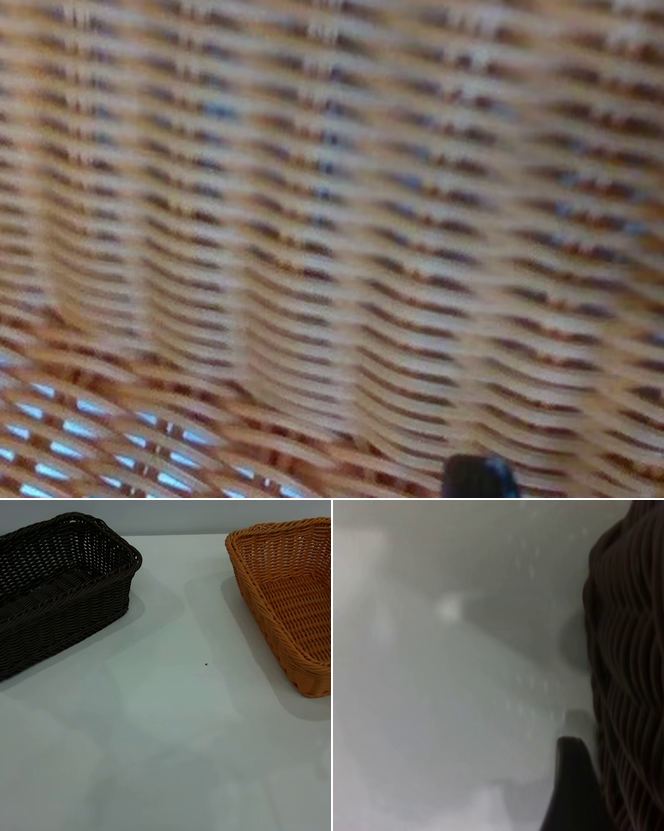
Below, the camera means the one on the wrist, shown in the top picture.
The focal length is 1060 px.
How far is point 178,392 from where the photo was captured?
22.9 centimetres

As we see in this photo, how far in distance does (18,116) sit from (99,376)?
59 millimetres

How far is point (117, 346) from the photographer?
23.4 cm

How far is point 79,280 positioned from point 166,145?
4.3cm

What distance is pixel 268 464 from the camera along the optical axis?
0.217 meters

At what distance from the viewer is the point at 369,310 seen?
20.3 centimetres

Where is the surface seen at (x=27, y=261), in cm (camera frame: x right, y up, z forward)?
(-6.7, -0.3, 23.4)

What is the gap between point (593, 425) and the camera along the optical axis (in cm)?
19.4

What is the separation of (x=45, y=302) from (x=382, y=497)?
8.7cm

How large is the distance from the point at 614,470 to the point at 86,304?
0.115m

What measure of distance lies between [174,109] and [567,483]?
0.102 m

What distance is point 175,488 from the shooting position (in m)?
0.214

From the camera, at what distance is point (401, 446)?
0.213m

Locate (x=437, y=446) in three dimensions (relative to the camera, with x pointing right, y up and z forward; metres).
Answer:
(0.021, -0.039, 0.209)

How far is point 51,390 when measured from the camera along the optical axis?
0.230m

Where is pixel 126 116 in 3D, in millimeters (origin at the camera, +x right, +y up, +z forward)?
(-40, 26, 207)

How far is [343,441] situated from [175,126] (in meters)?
0.073

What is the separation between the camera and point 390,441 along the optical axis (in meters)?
0.214
